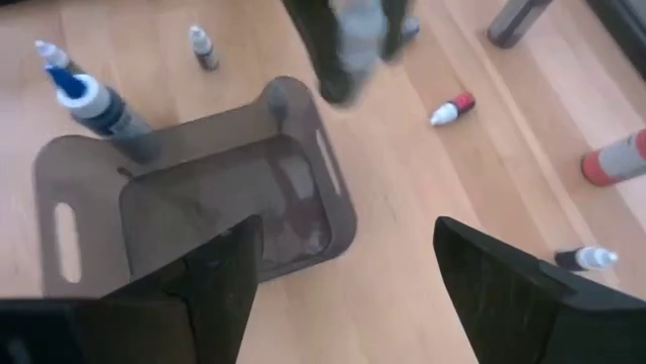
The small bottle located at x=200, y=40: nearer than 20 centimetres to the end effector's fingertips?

No.

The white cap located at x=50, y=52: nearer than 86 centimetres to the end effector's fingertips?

Yes.

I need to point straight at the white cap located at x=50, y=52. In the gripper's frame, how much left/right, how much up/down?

Left by 25.8 centimetres, up by 6.3 centimetres.

